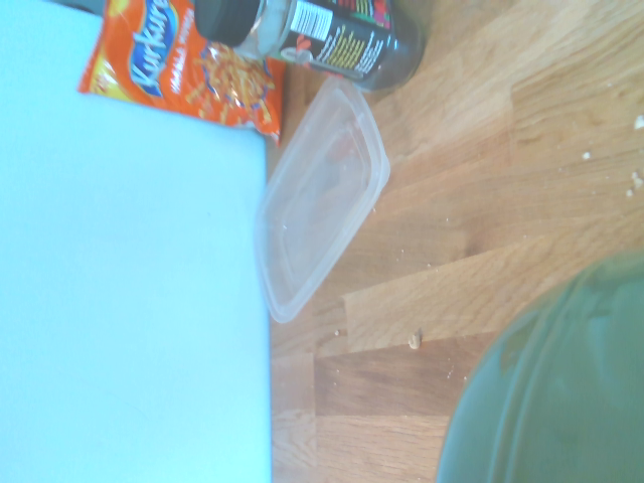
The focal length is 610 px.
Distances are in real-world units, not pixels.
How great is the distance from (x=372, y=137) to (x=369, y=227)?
0.248 feet

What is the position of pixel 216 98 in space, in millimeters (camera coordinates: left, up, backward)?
(116, 160, -671)

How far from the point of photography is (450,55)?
45.0cm

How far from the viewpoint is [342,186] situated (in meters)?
0.554

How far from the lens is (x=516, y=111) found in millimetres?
391

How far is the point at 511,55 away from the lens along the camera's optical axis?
1.311ft

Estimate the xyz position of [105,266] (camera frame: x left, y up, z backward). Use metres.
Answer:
(0.209, -0.022, -0.588)

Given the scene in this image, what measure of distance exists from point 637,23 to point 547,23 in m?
0.061

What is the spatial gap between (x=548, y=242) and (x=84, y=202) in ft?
1.417

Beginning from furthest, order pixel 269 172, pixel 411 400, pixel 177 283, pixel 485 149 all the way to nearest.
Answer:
pixel 269 172
pixel 177 283
pixel 411 400
pixel 485 149

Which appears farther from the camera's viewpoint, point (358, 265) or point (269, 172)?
point (269, 172)

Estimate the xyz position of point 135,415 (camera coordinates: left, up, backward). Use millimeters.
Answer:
(174, -159, -570)

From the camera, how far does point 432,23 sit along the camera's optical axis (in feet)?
1.547

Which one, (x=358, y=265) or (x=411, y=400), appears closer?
(x=411, y=400)

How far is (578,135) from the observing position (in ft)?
1.150

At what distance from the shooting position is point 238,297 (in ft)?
2.166

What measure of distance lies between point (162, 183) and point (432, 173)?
314 millimetres

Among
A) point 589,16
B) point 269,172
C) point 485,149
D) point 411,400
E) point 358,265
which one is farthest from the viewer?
point 269,172

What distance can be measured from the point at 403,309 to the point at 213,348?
0.802ft

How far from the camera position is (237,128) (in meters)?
0.713

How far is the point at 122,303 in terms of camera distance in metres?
0.588

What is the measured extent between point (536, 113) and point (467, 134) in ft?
0.190
